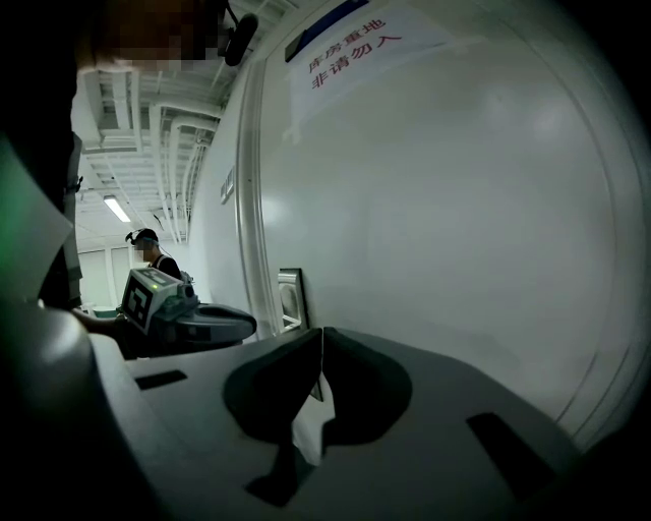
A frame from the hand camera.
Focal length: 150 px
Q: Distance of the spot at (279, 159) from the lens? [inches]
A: Approximately 11.6 inches
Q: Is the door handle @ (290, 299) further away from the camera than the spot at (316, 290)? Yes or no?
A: Yes
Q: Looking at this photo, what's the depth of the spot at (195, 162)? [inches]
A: Approximately 47.1 inches
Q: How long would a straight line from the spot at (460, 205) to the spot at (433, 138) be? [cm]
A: Approximately 7.6 centimeters
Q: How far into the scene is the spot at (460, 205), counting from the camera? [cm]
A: Approximately 11.5 centimeters
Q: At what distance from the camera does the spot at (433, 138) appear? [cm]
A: Approximately 11.8 centimeters
